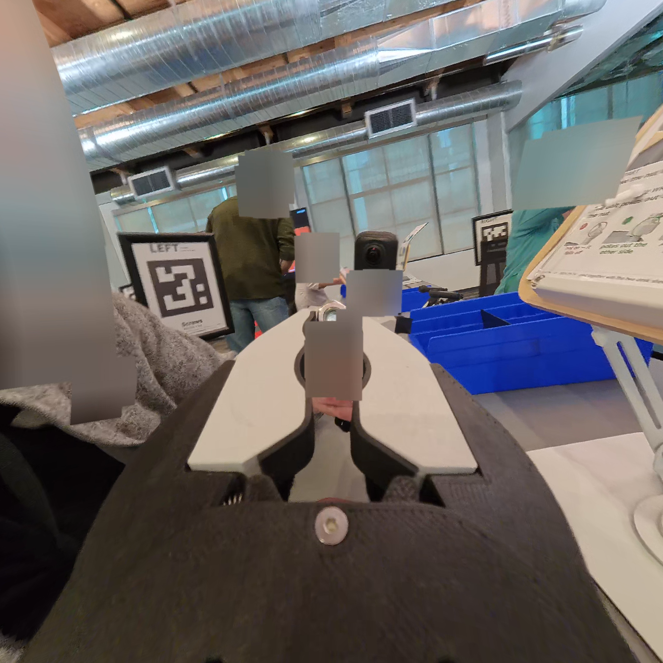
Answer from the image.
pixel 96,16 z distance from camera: 7.7 feet.
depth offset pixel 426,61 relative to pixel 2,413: 8.5 feet.
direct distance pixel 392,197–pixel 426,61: 6.9 feet.
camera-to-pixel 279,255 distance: 5.2 feet.
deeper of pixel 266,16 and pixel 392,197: Pixel 392,197.
